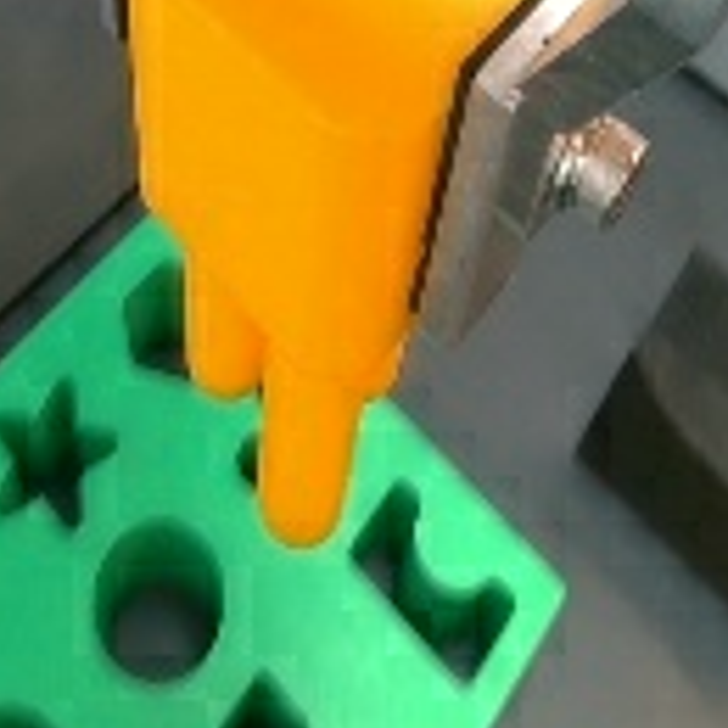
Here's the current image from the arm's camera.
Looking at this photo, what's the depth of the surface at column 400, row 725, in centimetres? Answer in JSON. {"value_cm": 34.6}
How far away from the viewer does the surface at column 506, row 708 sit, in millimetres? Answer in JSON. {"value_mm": 408}
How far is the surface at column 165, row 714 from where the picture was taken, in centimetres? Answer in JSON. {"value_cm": 33.1}
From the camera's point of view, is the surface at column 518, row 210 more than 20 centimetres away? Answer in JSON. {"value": false}
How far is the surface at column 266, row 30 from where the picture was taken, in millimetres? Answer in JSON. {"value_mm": 112}
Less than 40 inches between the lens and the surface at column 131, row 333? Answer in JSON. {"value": true}
